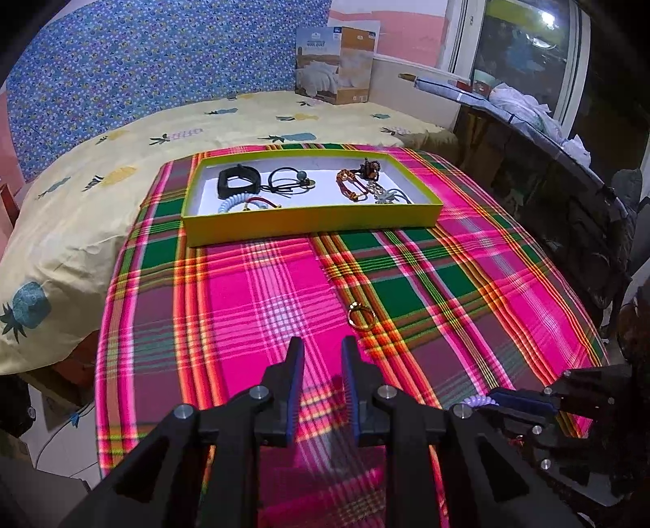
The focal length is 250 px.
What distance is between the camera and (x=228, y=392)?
0.136 metres

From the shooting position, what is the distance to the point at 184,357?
0.145m

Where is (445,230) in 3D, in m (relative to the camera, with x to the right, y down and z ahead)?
(0.158, -0.062, 0.285)

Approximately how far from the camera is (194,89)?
918 mm

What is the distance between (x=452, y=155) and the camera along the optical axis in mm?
1043

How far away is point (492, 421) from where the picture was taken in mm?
123

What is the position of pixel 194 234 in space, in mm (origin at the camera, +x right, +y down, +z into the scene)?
(-115, -41, 204)

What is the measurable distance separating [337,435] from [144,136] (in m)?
1.094

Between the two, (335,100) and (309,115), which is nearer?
(309,115)

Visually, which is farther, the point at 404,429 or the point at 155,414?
the point at 155,414

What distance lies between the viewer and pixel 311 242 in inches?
9.26

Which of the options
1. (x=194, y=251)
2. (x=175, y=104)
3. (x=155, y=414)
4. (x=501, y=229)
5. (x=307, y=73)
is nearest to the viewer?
(x=155, y=414)

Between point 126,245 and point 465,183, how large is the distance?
0.554 meters

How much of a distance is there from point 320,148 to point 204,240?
11.81 inches

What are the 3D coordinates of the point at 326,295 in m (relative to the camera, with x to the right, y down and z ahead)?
(0.004, 0.013, 0.195)

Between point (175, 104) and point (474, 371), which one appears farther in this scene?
point (175, 104)

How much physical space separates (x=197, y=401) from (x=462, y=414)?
142mm

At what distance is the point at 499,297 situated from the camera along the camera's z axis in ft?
0.709

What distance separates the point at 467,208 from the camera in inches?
13.34

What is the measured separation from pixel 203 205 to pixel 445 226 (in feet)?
0.983

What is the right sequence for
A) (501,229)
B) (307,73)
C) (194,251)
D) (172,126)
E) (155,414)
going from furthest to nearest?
(307,73) → (172,126) → (501,229) → (194,251) → (155,414)

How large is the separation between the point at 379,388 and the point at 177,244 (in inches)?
8.68

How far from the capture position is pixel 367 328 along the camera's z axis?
18.0 centimetres
